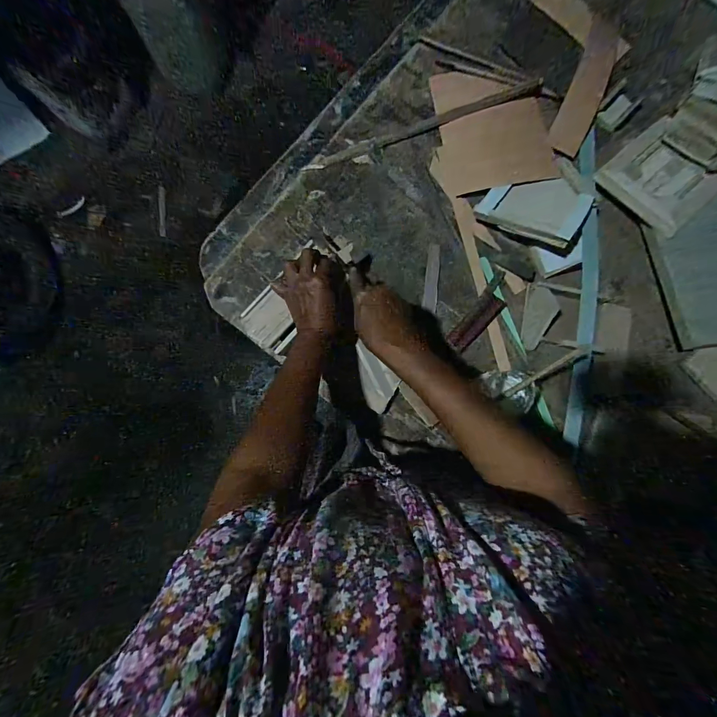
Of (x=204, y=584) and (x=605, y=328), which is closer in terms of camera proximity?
(x=204, y=584)

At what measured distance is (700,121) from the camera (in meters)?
0.550

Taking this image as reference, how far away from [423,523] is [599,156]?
662 millimetres

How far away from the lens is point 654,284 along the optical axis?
0.538m

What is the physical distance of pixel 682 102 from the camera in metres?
0.571

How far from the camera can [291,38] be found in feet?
1.810

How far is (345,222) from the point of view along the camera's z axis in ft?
1.874

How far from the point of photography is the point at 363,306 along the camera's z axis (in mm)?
535

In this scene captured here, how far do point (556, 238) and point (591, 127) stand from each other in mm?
264

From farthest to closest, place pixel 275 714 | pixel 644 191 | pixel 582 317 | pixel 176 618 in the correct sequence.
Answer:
pixel 644 191
pixel 582 317
pixel 176 618
pixel 275 714

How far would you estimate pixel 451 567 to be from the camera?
0.203 metres

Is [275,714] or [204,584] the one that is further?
[204,584]

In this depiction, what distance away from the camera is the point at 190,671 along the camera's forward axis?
15.2 cm

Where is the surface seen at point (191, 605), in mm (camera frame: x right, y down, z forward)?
(-92, 137, 190)

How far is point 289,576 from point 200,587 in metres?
0.055

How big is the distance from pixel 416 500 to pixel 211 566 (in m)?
0.141

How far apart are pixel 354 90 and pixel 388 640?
73.6 cm

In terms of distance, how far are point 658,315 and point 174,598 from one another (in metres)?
0.692

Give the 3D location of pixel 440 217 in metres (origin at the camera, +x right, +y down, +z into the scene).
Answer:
(0.133, -0.228, 0.559)

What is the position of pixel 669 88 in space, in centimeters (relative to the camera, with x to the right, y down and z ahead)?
(52.7, -45.7, 58.4)

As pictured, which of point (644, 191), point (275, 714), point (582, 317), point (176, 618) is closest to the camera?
point (275, 714)

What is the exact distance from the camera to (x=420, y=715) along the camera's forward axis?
14.0 cm

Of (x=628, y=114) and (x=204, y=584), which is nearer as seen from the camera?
(x=204, y=584)
